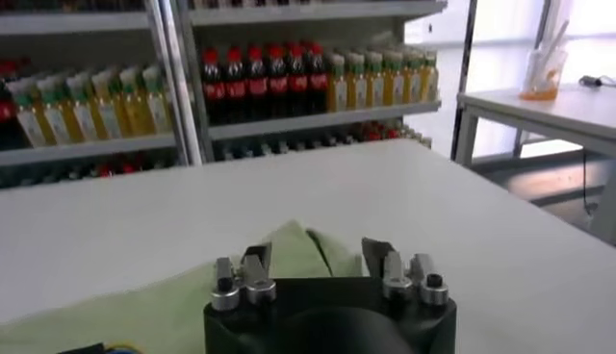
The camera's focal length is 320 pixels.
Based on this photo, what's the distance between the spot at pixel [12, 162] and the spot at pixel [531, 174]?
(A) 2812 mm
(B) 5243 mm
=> A
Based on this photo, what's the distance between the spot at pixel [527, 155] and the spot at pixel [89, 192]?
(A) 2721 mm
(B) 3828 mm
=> A
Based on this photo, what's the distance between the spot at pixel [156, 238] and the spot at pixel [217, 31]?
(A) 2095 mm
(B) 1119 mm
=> B
